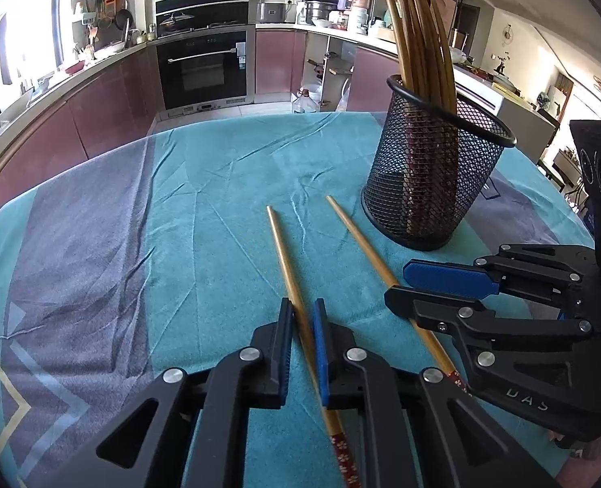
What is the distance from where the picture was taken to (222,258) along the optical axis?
5.55 inches

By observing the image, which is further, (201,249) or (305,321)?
(201,249)

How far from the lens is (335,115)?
0.860ft

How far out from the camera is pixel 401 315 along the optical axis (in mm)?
123

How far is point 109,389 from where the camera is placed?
0.271 ft

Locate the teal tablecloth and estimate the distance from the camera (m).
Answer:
(200, 233), 0.151 m

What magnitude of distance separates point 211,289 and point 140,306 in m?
0.044

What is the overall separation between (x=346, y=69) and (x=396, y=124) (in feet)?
5.000

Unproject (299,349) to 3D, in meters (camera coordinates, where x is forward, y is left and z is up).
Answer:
(0.112, 0.000, -0.051)

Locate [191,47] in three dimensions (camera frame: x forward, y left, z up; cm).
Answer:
(136.8, 86.7, 156.3)

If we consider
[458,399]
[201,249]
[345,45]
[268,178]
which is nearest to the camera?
[458,399]

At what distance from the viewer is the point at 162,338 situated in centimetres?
10.7

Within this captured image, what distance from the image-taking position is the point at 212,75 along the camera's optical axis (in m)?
1.644

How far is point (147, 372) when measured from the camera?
0.094 m

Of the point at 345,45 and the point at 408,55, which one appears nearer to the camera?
the point at 408,55

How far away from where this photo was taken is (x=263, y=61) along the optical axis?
1.676 metres

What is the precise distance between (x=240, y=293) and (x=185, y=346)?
0.041 metres

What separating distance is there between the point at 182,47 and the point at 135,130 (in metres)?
0.823
